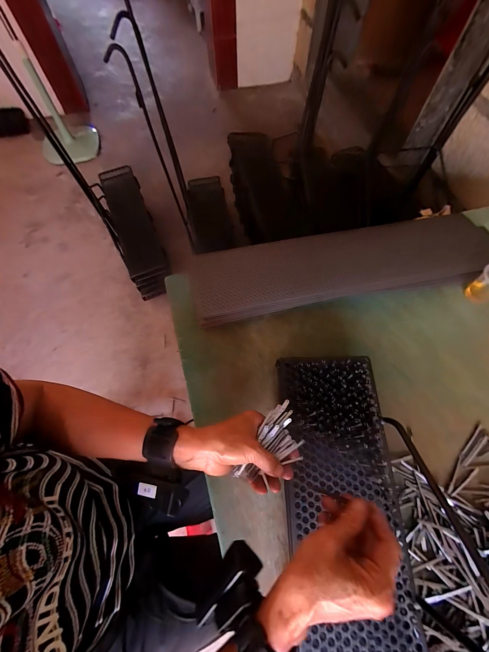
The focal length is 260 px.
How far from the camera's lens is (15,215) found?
136.5 centimetres

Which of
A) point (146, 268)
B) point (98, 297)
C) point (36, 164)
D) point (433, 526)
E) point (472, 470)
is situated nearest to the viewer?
point (433, 526)

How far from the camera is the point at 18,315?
1.14 m

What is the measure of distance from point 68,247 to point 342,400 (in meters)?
1.41

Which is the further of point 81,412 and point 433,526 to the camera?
point 433,526

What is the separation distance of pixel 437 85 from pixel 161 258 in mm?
1240

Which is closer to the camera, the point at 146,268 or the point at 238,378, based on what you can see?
the point at 238,378

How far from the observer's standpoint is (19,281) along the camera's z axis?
121.4cm

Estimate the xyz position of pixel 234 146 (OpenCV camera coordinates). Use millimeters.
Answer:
(-36, -735, 1178)

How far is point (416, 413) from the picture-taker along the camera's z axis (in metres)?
0.42

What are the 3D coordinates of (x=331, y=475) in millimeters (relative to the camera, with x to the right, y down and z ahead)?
(117, 203, 320)

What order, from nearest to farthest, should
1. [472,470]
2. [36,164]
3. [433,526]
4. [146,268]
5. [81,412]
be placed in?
[81,412] < [433,526] < [472,470] < [146,268] < [36,164]

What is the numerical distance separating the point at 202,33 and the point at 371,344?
7.749 ft

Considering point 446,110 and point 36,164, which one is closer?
point 446,110

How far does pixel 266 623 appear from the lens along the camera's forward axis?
184mm

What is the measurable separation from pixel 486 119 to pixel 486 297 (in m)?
0.75

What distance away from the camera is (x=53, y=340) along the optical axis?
3.623ft

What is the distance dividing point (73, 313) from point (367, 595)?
132.9 cm

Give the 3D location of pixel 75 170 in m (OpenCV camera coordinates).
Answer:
(-0.525, -0.473, 0.891)

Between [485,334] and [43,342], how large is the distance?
1.43 m

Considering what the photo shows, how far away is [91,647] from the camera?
0.847ft

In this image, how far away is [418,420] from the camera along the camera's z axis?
418 mm

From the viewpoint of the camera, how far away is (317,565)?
19.3 centimetres
